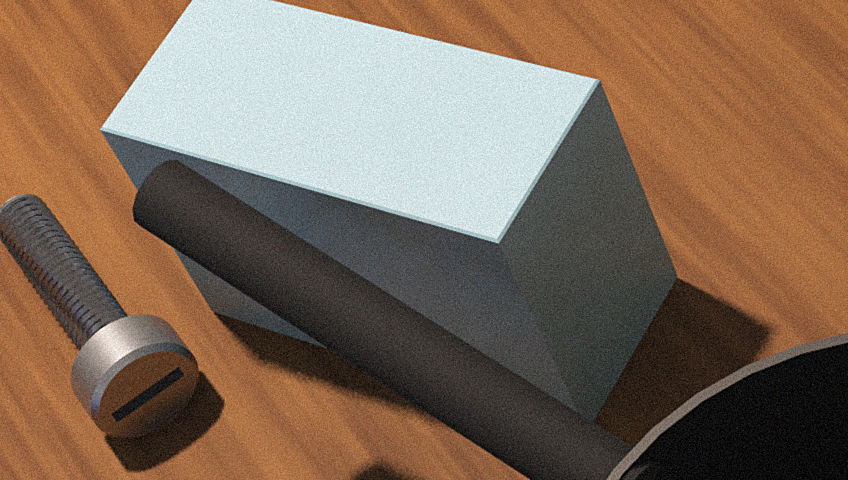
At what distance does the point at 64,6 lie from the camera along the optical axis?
3.411 feet

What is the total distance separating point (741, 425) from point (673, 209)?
16.4 cm

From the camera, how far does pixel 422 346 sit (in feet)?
2.459

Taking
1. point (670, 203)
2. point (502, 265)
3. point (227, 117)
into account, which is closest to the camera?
point (502, 265)

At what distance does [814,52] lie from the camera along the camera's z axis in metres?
0.914

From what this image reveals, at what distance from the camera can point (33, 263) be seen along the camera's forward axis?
92.6cm

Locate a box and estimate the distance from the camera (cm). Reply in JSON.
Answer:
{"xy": [415, 180], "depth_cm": 79.9}

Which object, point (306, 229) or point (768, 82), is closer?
point (306, 229)

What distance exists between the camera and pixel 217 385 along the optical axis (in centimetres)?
90.5

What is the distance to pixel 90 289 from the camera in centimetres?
91.2

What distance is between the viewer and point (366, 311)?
758 mm

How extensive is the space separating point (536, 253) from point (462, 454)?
90 millimetres

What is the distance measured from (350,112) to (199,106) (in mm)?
51

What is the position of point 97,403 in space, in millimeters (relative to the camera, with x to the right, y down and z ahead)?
(-103, 51, 878)

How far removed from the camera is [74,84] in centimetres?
101.2

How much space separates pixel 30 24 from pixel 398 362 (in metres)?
0.340

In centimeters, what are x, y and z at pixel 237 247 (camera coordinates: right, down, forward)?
(-5.2, 0.2, 77.7)

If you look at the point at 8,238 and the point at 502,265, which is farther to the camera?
the point at 8,238
